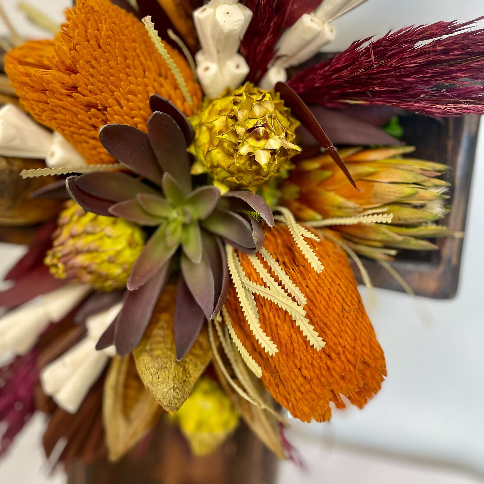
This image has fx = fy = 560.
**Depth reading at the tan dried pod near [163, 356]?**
Roughly 11.4 inches.

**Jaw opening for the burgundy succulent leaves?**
The burgundy succulent leaves: about 3.7 inches.

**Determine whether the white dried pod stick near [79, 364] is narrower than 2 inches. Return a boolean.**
True

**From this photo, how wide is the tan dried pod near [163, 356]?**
Looks like 1.5 inches.

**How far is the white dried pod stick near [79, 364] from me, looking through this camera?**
13.5 inches, roughly.

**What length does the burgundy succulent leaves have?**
My estimate is 5.3 inches.

